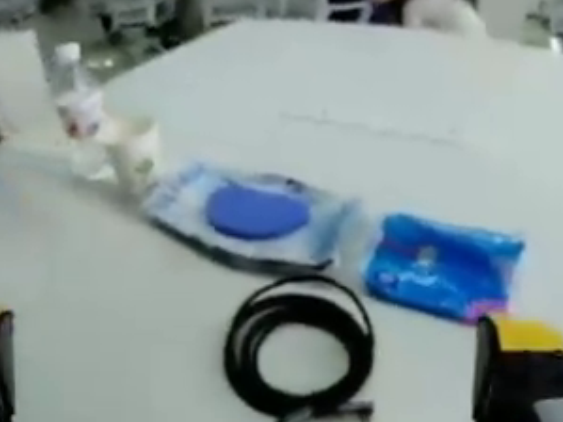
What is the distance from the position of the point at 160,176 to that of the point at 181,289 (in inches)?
6.34

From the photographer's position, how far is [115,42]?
158.20 inches

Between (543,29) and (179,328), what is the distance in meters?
3.27

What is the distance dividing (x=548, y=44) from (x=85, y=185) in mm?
3215

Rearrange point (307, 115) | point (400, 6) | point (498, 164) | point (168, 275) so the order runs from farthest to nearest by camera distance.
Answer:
point (400, 6)
point (307, 115)
point (498, 164)
point (168, 275)

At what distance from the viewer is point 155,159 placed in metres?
0.43

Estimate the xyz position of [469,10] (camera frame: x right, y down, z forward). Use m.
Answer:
(1.209, -1.171, 2.050)

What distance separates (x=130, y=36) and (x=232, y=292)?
4146 millimetres

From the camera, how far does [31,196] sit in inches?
17.93

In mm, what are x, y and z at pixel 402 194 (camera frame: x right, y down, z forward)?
(133, -15, 427)

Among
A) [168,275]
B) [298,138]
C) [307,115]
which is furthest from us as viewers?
[307,115]

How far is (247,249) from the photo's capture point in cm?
35.2

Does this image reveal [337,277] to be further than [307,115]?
No

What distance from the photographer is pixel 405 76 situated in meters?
0.69

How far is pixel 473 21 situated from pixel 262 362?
8.014 feet

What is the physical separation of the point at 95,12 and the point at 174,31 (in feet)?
6.42

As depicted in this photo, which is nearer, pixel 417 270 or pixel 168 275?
pixel 417 270

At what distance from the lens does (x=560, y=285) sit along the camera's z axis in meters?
0.30

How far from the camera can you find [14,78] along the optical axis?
1.64 m

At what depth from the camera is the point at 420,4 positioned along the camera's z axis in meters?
2.06

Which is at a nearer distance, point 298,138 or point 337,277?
point 337,277

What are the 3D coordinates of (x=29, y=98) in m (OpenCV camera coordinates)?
(-1.325, -0.552, 1.737)

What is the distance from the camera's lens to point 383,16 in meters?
2.25
